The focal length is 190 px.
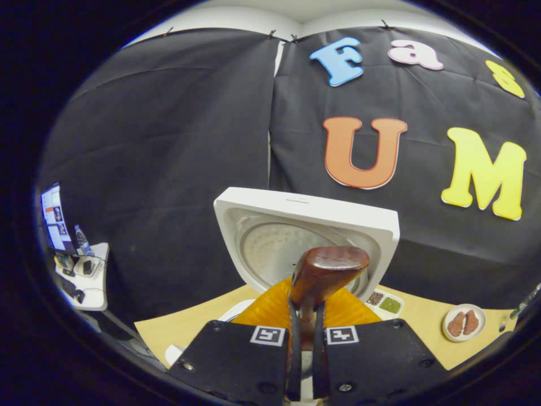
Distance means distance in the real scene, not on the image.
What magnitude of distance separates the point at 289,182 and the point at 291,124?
0.300 meters

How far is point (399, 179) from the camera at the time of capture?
50.4cm

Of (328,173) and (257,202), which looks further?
(328,173)

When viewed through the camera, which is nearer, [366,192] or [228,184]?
[366,192]

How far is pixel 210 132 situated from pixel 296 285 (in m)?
0.835

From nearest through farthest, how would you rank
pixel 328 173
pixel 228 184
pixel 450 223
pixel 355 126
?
1. pixel 450 223
2. pixel 355 126
3. pixel 328 173
4. pixel 228 184

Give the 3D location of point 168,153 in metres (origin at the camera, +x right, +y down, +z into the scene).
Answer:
(-0.539, -0.285, 0.803)

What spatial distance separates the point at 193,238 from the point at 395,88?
1193 mm

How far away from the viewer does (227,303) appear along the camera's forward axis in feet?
1.605

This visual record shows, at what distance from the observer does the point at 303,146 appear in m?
0.726

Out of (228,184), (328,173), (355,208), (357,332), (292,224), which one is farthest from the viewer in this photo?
(228,184)

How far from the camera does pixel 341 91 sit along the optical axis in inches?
22.22

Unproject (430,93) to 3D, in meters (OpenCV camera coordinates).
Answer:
(0.552, -0.475, 0.345)

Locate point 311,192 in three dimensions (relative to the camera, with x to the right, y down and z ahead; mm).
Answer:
(167, -49, 739)

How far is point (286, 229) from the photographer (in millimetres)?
202

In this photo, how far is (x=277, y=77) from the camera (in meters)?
0.694

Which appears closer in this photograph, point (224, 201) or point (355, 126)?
point (224, 201)

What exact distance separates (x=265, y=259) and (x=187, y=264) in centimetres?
88.1

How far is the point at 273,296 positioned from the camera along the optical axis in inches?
4.21

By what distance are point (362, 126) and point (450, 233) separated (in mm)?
547

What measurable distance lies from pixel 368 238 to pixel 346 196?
0.536 meters

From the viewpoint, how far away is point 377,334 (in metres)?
0.049

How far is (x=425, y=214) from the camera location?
17.58 inches
